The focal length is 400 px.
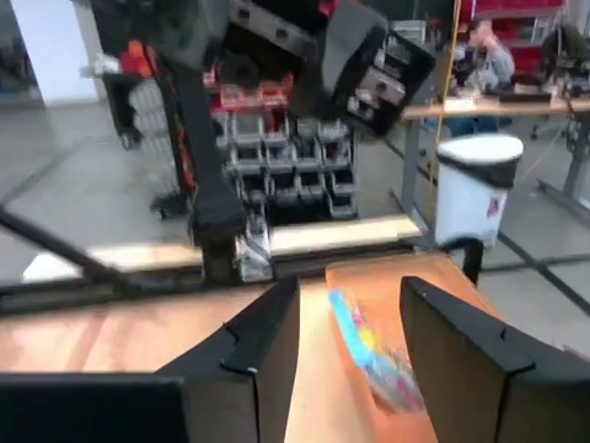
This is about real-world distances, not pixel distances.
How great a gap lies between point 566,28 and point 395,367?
4024mm

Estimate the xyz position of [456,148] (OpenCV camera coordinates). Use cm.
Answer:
(86.1, -38.9, 207.2)

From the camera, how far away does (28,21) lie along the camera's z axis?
4751 mm

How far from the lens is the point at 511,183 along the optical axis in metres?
2.061

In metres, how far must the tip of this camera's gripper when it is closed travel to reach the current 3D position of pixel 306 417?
0.380

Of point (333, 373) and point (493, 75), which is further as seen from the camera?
point (493, 75)

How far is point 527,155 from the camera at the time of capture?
11.474 feet

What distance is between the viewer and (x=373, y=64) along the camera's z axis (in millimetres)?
215

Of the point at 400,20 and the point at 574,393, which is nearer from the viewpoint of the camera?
the point at 574,393

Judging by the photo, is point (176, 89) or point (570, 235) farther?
point (570, 235)

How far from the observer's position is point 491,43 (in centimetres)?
274.2

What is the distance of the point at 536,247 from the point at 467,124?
960 millimetres

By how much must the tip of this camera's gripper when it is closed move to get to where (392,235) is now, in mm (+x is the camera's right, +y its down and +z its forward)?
(173, 8, 646)

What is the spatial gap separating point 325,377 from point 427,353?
0.428 m

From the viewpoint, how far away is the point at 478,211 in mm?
2081

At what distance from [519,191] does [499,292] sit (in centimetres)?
139.3

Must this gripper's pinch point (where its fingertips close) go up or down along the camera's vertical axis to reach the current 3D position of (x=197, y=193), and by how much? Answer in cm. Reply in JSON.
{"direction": "up", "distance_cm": 5.9}

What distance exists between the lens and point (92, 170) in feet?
12.308

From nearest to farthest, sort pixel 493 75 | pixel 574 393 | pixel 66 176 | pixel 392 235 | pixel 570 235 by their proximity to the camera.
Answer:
pixel 574 393
pixel 392 235
pixel 570 235
pixel 493 75
pixel 66 176

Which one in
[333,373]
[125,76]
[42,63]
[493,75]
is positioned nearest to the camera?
[333,373]

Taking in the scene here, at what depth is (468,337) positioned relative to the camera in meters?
0.067

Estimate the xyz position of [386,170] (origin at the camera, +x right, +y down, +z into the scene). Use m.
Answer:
(0.790, -0.439, 3.387)

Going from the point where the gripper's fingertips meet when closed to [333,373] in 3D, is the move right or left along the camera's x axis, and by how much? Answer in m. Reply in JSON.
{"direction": "right", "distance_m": 0.033}

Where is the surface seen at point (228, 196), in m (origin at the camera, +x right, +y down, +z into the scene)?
(-0.099, -0.037, 0.595)

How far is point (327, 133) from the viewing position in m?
2.198

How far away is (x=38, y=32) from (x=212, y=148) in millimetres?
5581

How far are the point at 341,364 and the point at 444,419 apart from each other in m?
0.443
